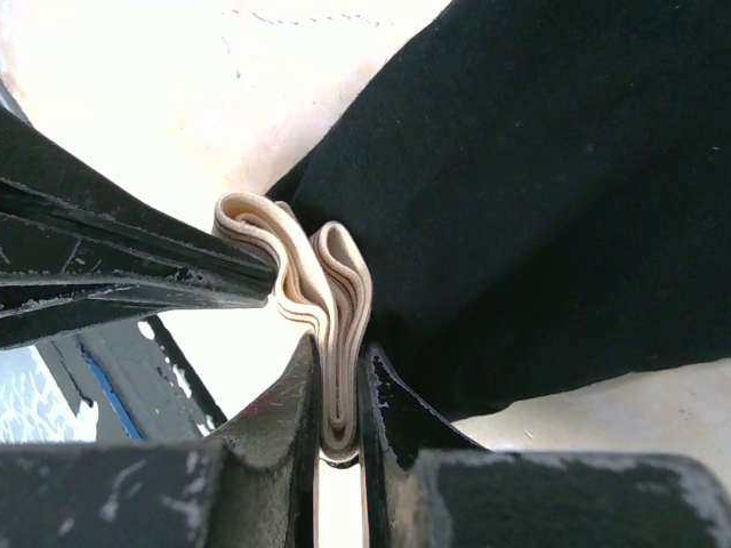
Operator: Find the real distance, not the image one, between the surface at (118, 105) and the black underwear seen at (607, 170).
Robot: 19.8 centimeters
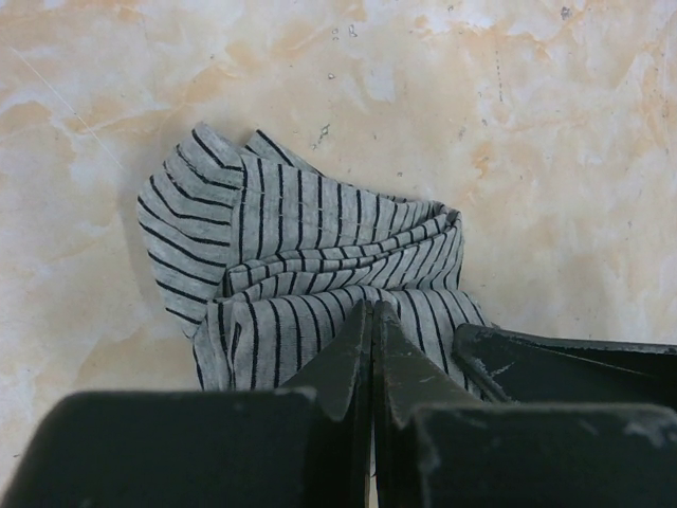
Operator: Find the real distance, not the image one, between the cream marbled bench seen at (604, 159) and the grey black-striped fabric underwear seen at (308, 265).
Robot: 16.7 centimeters
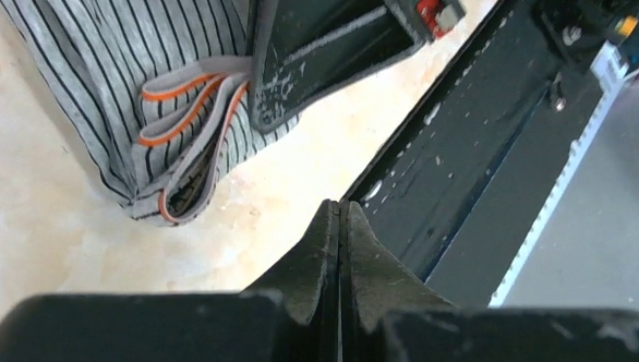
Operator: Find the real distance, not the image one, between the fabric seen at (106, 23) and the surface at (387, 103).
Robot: 14.8 centimeters
